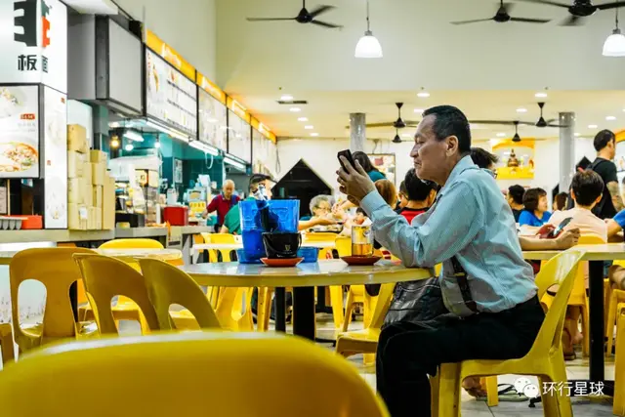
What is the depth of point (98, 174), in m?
6.281
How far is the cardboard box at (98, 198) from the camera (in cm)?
623.0
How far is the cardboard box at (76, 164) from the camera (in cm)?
595.7
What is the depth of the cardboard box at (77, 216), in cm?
590.6
